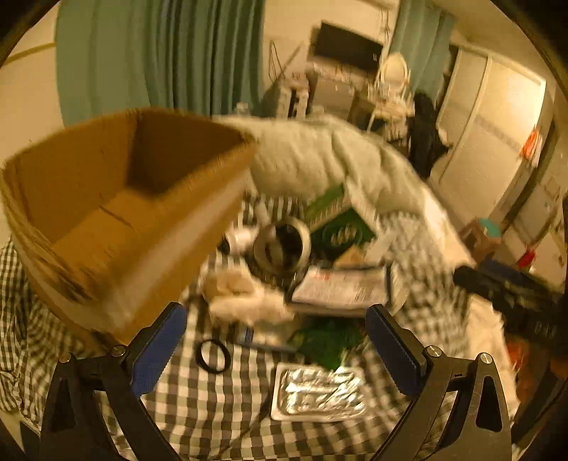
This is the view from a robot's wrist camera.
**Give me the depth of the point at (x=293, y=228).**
0.303 m

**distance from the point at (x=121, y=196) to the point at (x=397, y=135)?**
1.872 m

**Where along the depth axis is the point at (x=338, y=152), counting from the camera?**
0.419 m

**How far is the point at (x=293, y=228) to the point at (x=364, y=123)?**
2.062 m

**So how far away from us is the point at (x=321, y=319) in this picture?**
0.236 m

